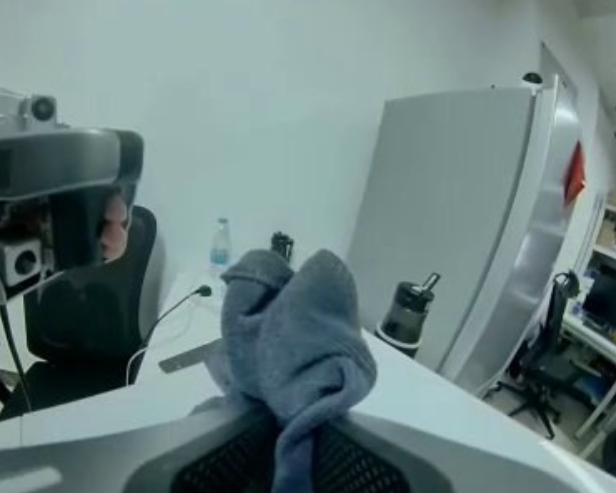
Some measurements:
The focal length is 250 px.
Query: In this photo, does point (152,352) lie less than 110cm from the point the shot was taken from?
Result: Yes
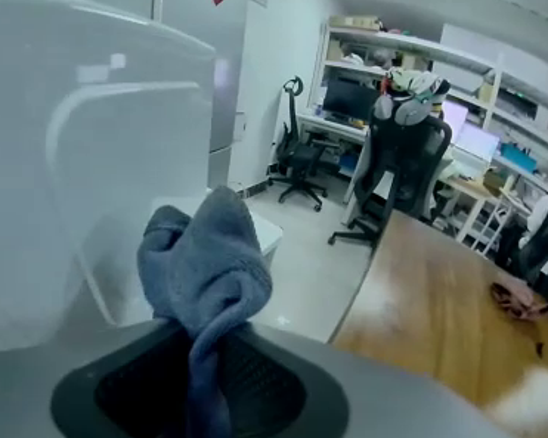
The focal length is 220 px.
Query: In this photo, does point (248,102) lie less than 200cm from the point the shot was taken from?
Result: Yes
